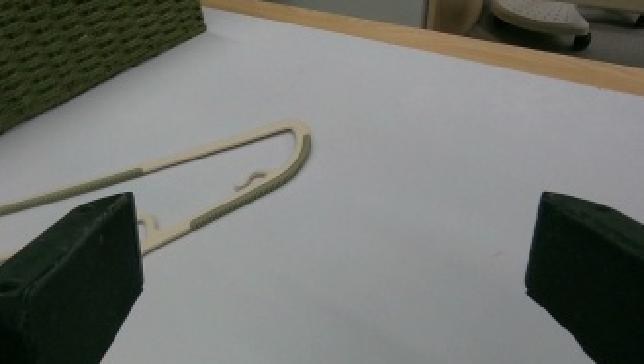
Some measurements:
The nearer to the camera, of the spot at pixel (x=239, y=200) and the spot at pixel (x=408, y=42), is the spot at pixel (x=239, y=200).
Along the camera's viewing axis, the spot at pixel (x=431, y=55) is 17.2 inches out.
A string stretched from the spot at pixel (x=12, y=186) to the spot at pixel (x=194, y=159) would measure 5.7 inches.
